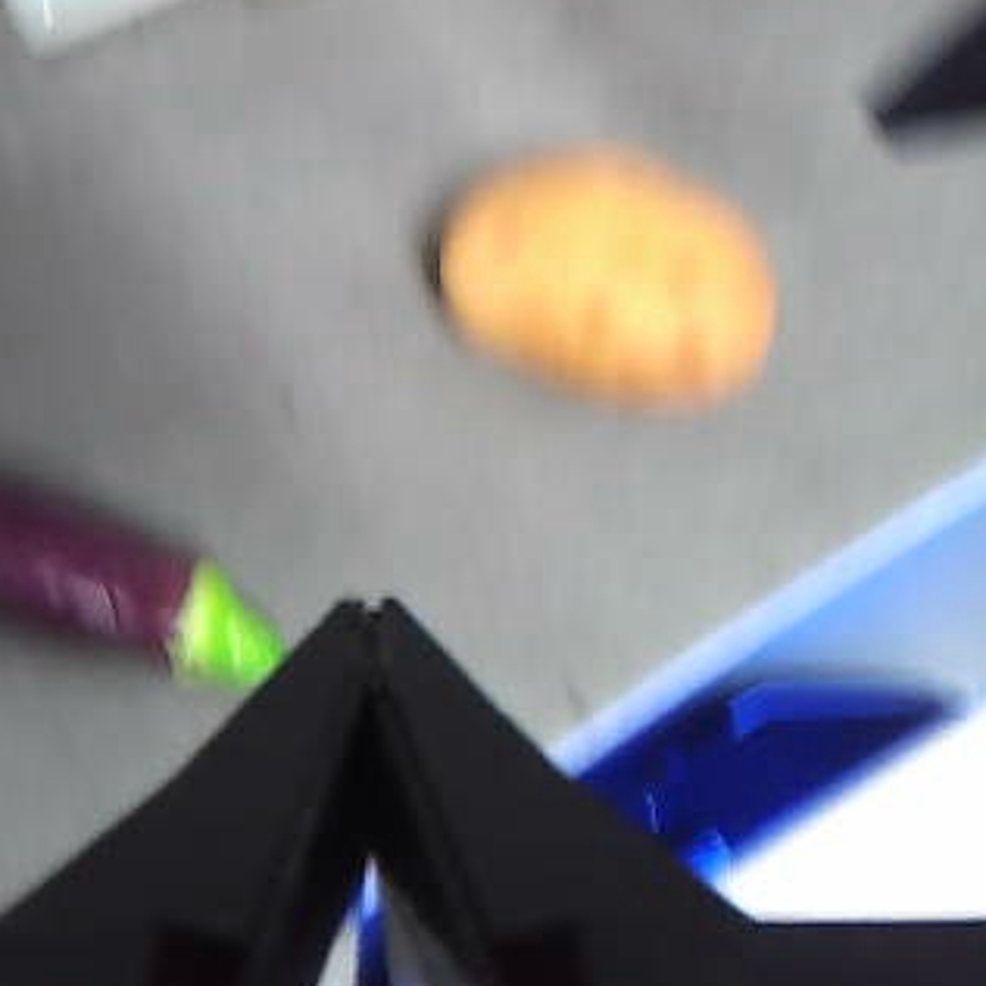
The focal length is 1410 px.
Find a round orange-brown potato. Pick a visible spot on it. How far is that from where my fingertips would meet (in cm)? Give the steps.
Where the fingertips would meet: pixel (377, 701), depth ~ 12.3 cm
Round orange-brown potato: pixel (597, 266), depth ~ 39.3 cm
Forward = object depth - fingertip depth = 39.3 - 12.3 = 27.0 cm
Right of the fingertips ~ 6.3 cm
Down from the fingertips ~ -5.6 cm
Total distance = sqrt(forward**2 + right**2 + down**2) = sqrt(27.0**2 + 6.3**2 + (-5.6)**2) = 28.3 cm
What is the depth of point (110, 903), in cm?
8.0
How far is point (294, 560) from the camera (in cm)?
39.4
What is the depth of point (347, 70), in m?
0.45
